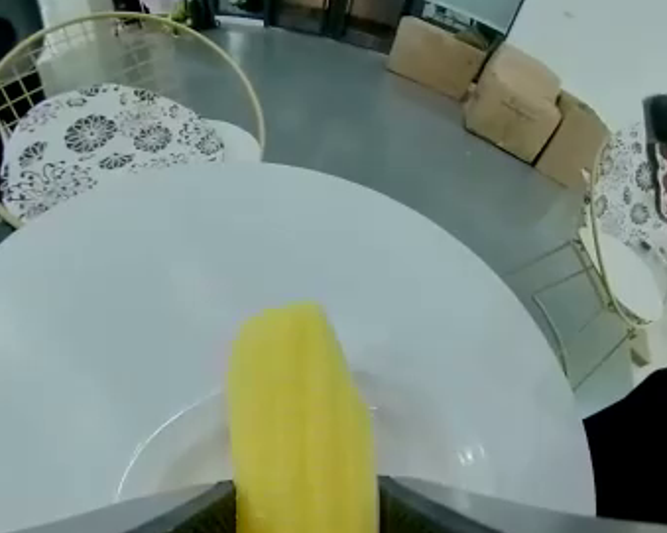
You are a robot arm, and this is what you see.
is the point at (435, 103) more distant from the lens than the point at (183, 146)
Yes
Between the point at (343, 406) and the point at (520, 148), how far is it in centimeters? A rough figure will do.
Roughly 276 cm
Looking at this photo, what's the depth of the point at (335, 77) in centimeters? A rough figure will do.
Roughly 247 cm
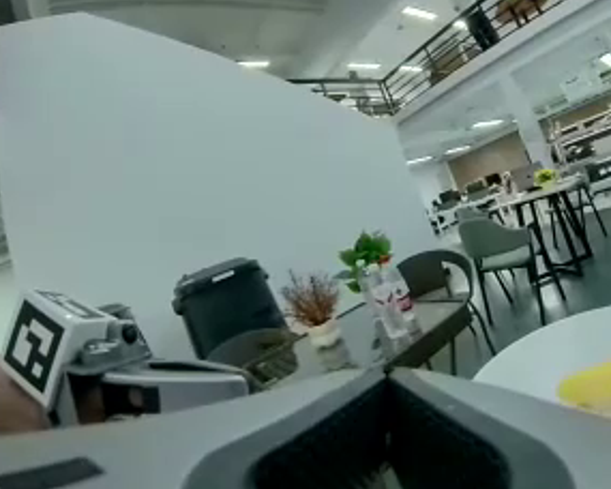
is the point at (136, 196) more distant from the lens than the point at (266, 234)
No
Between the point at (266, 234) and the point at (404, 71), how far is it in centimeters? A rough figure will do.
Roughly 473 cm
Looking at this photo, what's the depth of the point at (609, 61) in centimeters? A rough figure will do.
Roughly 263 cm
